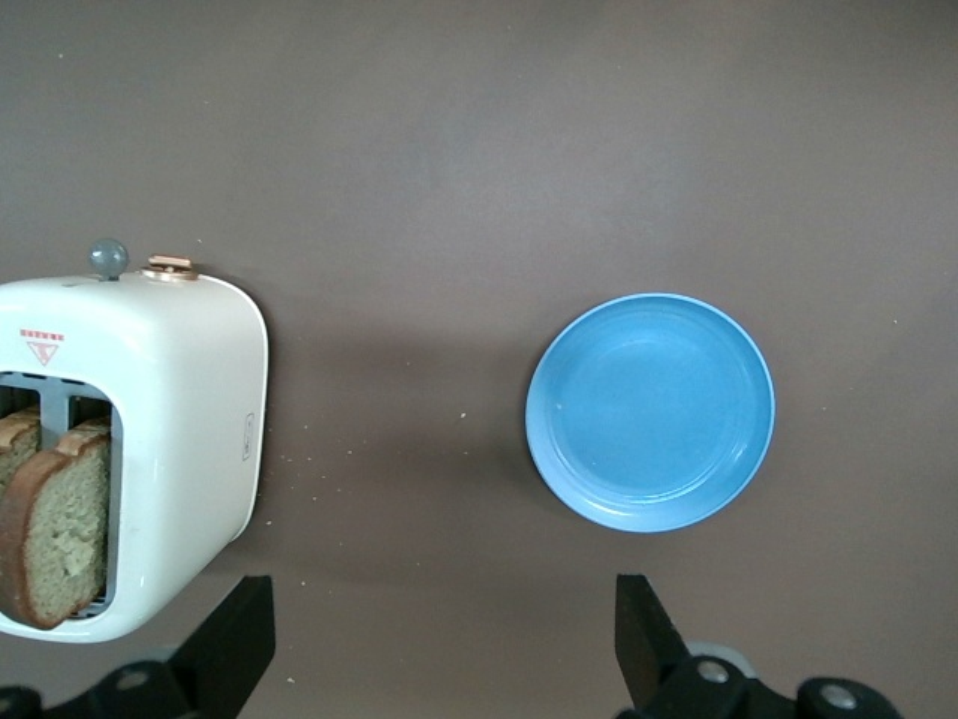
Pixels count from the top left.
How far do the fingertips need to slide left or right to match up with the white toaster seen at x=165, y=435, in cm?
Left by 17.7 cm.
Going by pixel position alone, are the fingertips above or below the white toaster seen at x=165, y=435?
Below.
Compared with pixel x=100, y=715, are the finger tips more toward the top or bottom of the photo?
Top.
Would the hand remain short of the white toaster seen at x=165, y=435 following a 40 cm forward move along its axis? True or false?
False.
